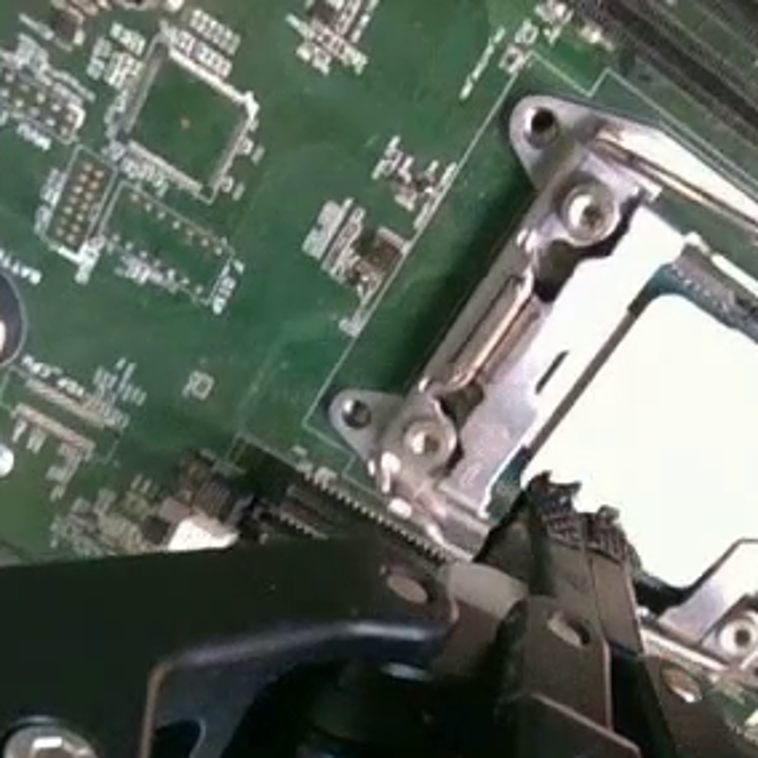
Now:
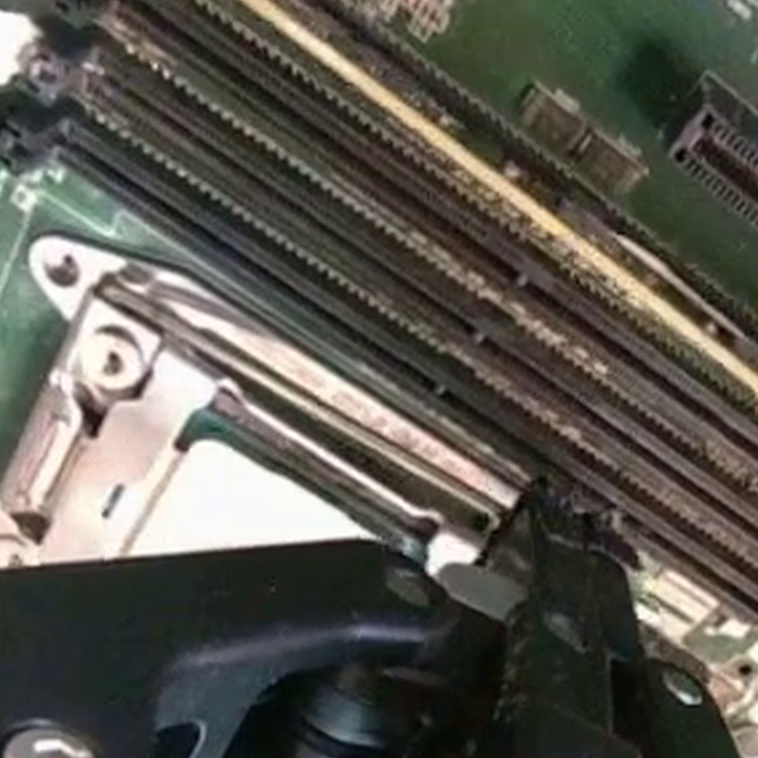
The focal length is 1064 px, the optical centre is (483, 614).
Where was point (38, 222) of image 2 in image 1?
[521, 85]
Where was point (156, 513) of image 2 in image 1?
[591, 385]
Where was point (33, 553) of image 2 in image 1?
[447, 436]
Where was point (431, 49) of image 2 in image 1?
out of view
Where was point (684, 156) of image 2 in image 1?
out of view
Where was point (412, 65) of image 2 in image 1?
out of view
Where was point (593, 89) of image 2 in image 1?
out of view
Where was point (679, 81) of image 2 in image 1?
out of view
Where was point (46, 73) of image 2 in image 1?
out of view
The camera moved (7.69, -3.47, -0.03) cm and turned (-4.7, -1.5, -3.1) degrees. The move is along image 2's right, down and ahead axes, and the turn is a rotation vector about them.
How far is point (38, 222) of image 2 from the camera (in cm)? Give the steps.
Match in image 1: (521, 85)
Lens distortion: small
Without the rotation = (521, 85) rotated by (4.7, 1.5, 3.1) degrees = (584, -26)
Shift in x = 584 − 38 = 546 px
Pixels from centre = 584 − 483 = 101 px
Depth = (focal length × move right − pixels from centre × move ahead) / shift = (1064 × 7.69 − 101 × (-0.03)) / 546 = (8182.16 − (-3.03)) / 546 = 8185.19 / 546 = 15.0 cm
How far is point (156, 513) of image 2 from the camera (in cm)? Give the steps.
Match in image 1: (591, 385)
Lens distortion: small
Without the rotation = (591, 385) rotated by (4.7, 1.5, 3.1) degrees = (637, 298)
Shift in x = 637 − 156 = 481 px
Pixels from centre = 637 − 483 = 154 px
Depth = (focal length × move right − pixels from centre × move ahead) / shift = (1064 × 7.69 − 154 × (-0.03)) / 481 = (8182.16 − (-4.62)) / 481 = 8186.78 / 481 = 17.0 cm
